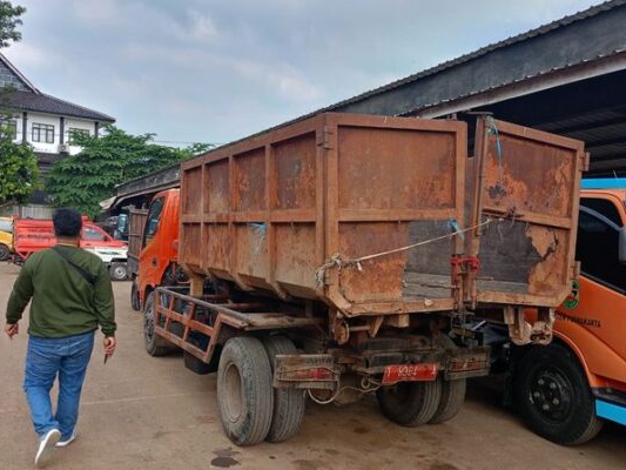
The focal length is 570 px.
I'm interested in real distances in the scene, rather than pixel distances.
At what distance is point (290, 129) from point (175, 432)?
272 cm

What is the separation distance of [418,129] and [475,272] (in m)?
1.07

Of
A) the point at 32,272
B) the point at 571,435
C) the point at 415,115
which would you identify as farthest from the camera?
the point at 415,115

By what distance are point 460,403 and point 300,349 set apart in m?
1.58

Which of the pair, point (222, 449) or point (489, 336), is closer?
point (222, 449)

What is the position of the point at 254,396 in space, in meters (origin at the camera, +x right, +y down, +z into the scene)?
(-0.45, 1.24, 4.37)

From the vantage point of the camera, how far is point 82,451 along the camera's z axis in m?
4.30

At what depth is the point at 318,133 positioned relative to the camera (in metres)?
3.75

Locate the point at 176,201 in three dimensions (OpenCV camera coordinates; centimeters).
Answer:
(-191, -47, 791)

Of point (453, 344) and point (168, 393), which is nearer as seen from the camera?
point (453, 344)

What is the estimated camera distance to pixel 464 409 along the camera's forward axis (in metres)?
5.98

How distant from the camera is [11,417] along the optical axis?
490cm

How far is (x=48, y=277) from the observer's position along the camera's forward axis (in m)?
4.08

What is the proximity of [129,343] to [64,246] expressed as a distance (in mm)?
4593

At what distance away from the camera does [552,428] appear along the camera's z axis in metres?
5.01

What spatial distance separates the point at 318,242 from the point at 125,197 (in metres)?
20.3

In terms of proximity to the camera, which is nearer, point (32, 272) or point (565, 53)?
point (32, 272)

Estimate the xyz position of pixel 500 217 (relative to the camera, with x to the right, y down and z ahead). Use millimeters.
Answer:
(1403, -127, 4303)

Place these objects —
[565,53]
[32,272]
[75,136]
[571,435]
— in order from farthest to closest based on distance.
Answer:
[75,136], [565,53], [571,435], [32,272]

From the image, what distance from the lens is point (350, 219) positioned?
12.4 feet

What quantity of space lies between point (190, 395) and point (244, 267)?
1.82 m

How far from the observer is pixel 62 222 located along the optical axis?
13.7ft

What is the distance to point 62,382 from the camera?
422 centimetres
